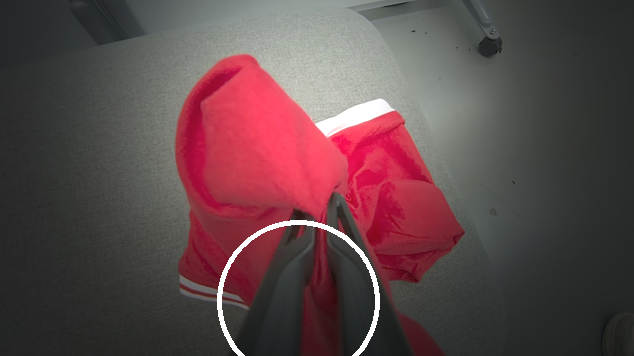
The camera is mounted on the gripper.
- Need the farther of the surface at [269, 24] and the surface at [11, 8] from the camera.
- The surface at [11, 8]
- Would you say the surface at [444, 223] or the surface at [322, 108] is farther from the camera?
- The surface at [322, 108]
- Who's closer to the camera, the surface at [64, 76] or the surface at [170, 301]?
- The surface at [170, 301]
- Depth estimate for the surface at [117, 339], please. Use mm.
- 229 mm
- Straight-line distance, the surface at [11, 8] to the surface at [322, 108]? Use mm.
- 613 mm
